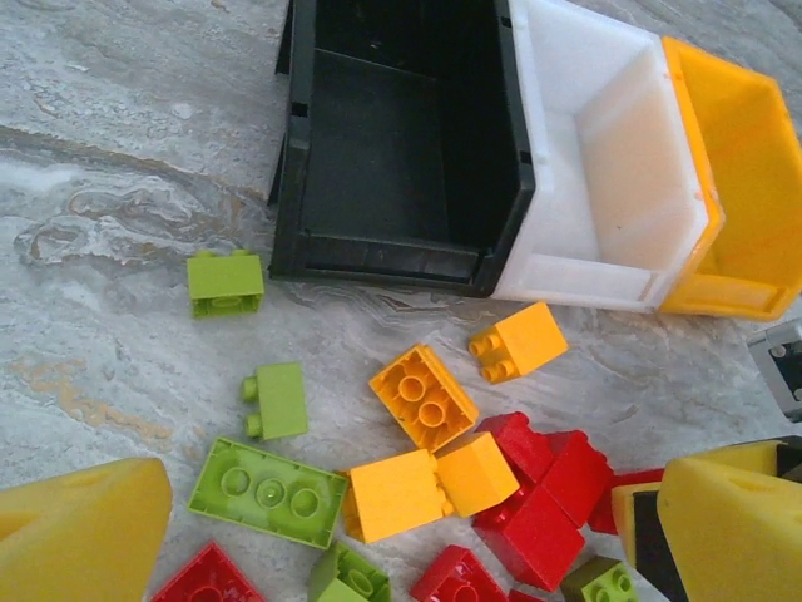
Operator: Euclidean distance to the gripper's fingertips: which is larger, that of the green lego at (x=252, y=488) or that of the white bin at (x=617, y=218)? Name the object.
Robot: The white bin.
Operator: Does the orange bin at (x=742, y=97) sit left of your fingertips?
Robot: No.
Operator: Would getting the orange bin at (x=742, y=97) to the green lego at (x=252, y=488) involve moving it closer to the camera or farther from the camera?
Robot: Closer.
